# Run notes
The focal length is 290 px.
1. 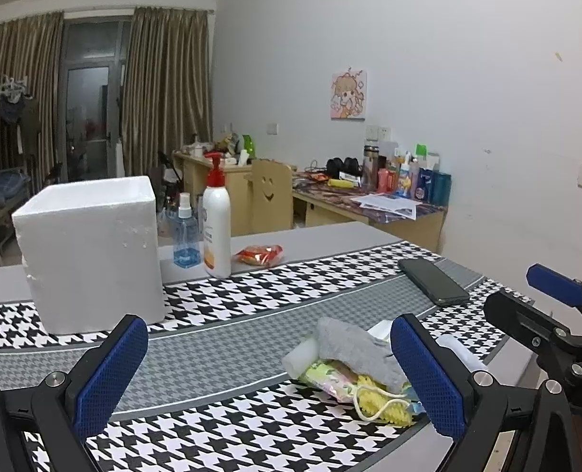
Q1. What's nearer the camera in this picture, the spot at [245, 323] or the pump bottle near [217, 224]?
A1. The spot at [245, 323]

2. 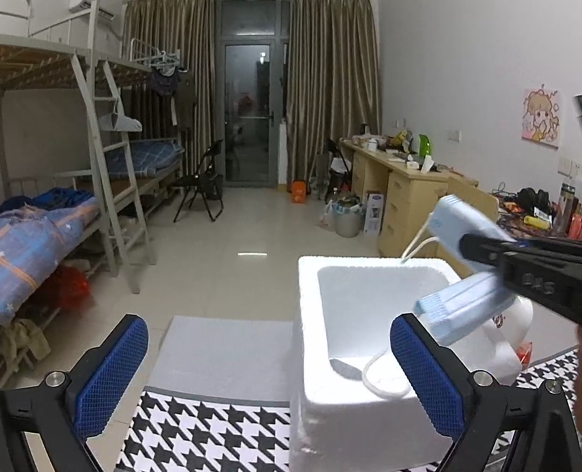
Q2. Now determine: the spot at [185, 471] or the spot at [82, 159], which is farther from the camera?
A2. The spot at [82, 159]

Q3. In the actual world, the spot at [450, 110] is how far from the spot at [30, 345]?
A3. 312.0 centimeters

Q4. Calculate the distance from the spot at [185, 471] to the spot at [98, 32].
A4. 390.9 centimeters

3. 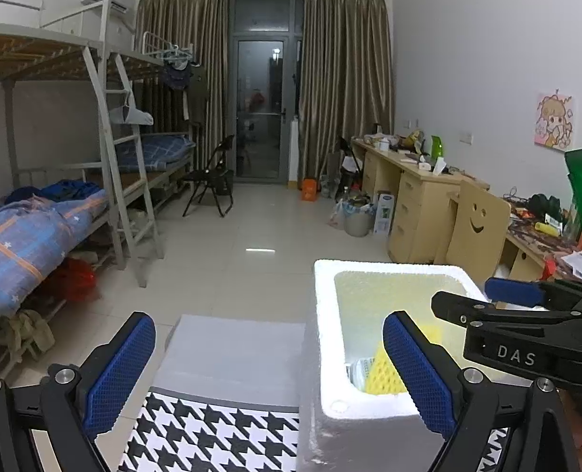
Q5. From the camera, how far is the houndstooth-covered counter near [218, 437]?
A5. 25.2 centimeters

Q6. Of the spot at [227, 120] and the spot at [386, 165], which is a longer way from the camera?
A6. The spot at [227, 120]

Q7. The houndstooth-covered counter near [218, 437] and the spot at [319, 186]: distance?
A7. 338.1 centimeters

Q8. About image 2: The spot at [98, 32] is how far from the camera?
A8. 224.2 centimeters

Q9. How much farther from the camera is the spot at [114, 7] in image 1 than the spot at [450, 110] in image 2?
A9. 44.7 centimeters

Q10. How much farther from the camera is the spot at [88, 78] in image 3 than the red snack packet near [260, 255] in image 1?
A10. 153.5 centimeters

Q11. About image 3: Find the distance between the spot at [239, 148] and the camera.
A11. 370.3 centimeters

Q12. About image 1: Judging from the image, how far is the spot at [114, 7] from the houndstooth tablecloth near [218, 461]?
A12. 440.7 centimeters

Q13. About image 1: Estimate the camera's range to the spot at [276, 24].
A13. 208.9 centimeters

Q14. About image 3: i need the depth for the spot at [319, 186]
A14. 350.6 centimeters

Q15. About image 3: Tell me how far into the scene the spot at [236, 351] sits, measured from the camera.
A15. 37.7 centimeters

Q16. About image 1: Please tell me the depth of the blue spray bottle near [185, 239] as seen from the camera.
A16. 48.0 centimeters

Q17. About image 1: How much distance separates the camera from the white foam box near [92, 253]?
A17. 26.3 centimeters

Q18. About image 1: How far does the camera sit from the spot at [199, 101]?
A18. 346.4 centimeters

